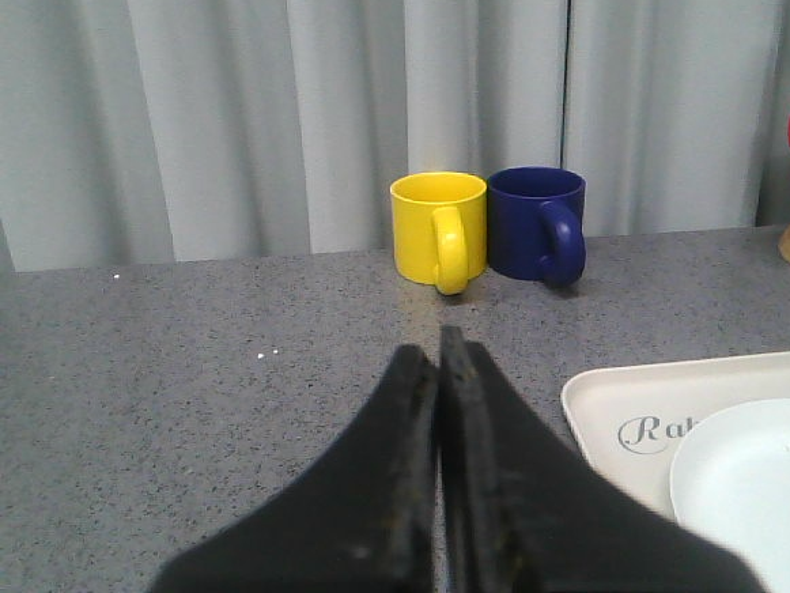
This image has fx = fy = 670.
From the image, the width of the yellow mug is estimated at 83 millimetres.
The straight-line distance between the white plate near <771, 473> and the yellow mug near <439, 206> is 311 millimetres.
